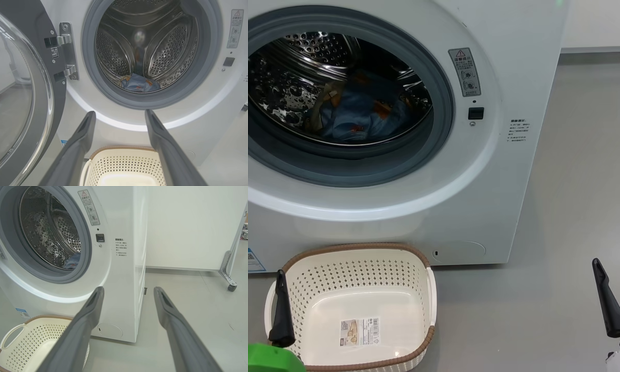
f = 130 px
Estimate, in the real 3D scene, the distance from point x=172, y=63 to point x=81, y=45. (Unit: centimetres) ~50.2 cm
What's the depth of the drum seen at x=168, y=51 in this frame, in centimetres? 64.3 cm from the camera.
What's the camera's distance to point x=183, y=46, in centimetres? It's roughly 62.6 cm from the lens.
